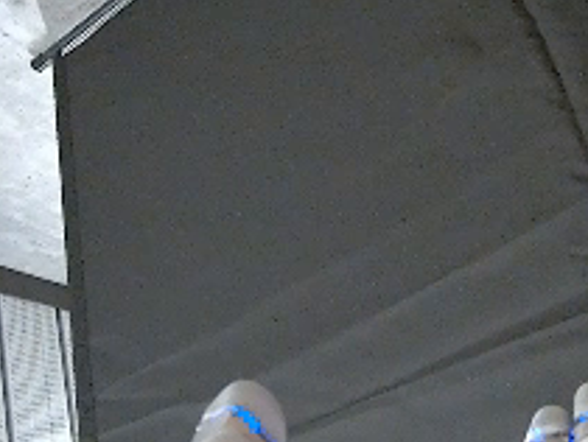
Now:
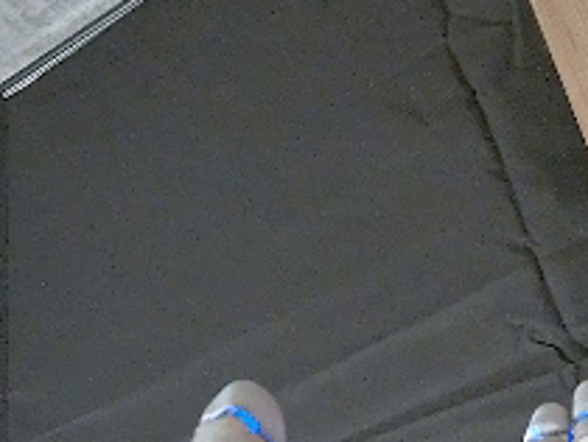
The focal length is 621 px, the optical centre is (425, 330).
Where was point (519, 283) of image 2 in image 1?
[585, 214]
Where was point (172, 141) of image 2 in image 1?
[229, 89]
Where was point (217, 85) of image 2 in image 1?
[270, 29]
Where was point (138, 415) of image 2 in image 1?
[214, 356]
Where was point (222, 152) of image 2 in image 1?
[280, 97]
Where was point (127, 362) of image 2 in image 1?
[199, 306]
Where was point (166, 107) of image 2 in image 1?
[221, 55]
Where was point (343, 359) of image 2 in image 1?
[409, 295]
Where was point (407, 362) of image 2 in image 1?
[473, 296]
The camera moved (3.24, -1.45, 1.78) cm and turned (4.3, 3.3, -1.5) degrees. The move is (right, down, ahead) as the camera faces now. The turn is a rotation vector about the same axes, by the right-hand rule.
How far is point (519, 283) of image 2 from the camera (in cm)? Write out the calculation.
In image 1: (585, 214)
Lens distortion: small, but non-square pixels can throw off triangulation
Depth by eye: about 63.3 cm
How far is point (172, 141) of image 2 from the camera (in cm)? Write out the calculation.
In image 1: (229, 89)
Lens distortion: small, but non-square pixels can throw off triangulation
Depth by eye: about 88.8 cm
